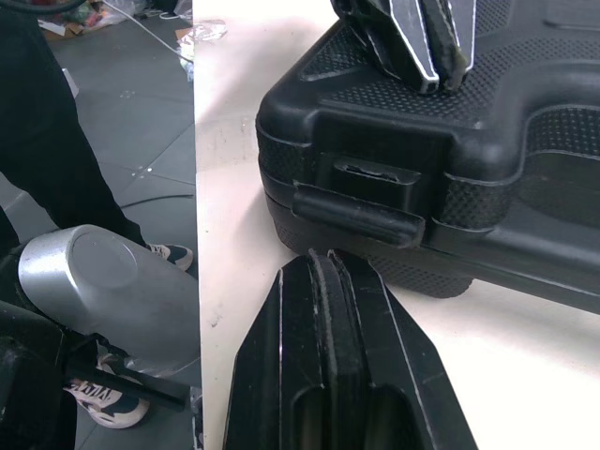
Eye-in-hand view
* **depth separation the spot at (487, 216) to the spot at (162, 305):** 25.1 cm
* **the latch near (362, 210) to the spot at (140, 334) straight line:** 28.8 cm
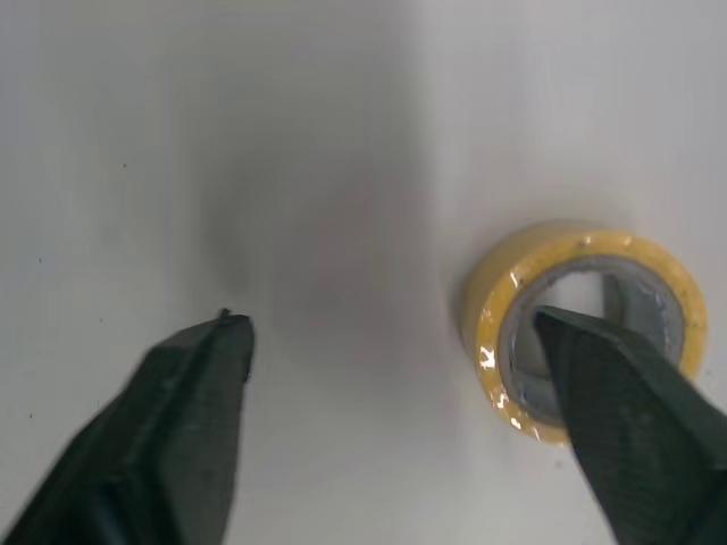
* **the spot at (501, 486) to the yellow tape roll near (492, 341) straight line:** 4.5 cm
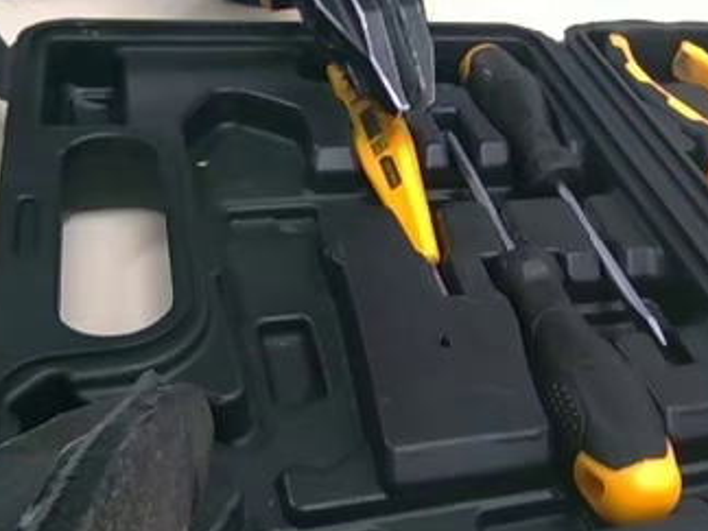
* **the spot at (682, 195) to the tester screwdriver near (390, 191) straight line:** 9.2 cm
